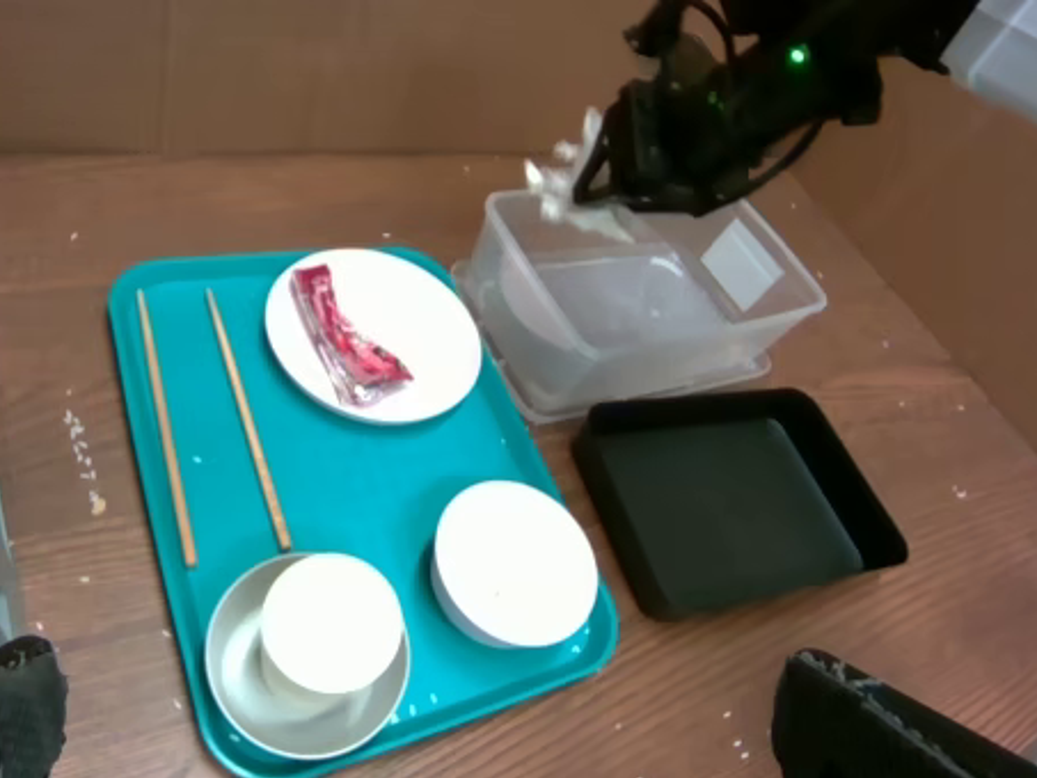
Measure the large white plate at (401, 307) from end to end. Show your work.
True size: about 18.5 cm
Edge pixels: (272, 286), (471, 385)
Size in the image = sqrt((471 - 272)^2 + (385 - 286)^2) = 222 px
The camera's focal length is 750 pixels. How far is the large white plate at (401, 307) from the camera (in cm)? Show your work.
Depth = focal length * true size / size in the image = 750 * 18.5 / 222 = 62.5 cm
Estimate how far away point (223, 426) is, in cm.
55.3
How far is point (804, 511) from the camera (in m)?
0.681
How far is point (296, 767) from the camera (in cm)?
43.5
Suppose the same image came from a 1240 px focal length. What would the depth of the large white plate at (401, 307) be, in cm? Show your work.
Depth = focal length * true size / size in the image = 1240 * 18.5 / 222 = 103.3 cm
